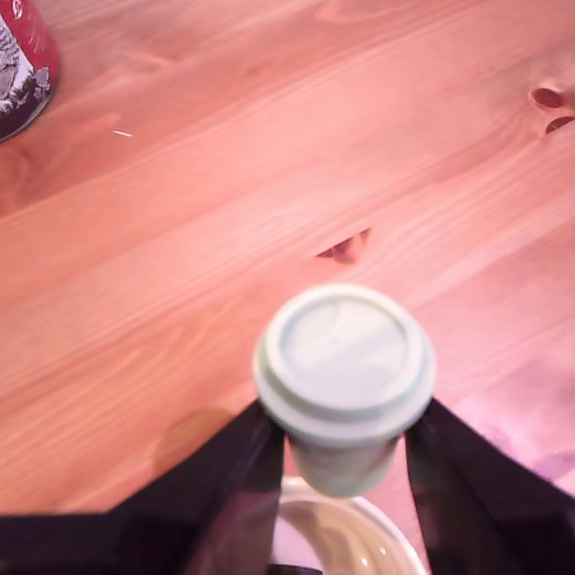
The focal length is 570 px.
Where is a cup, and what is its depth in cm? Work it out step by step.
Pixel: (344, 370)
Opposite edges: (261, 337), (408, 428)
Apparent span = √((408 - 261)² + (428 - 337)²) = 173 px
True span ≈ 3.0 cm
Depth = focal length × true span / apparent span = 570 × 3.0 / 173 = 9.9 cm
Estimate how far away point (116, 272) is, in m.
0.273
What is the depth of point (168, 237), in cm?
28.0
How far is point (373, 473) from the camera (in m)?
0.118
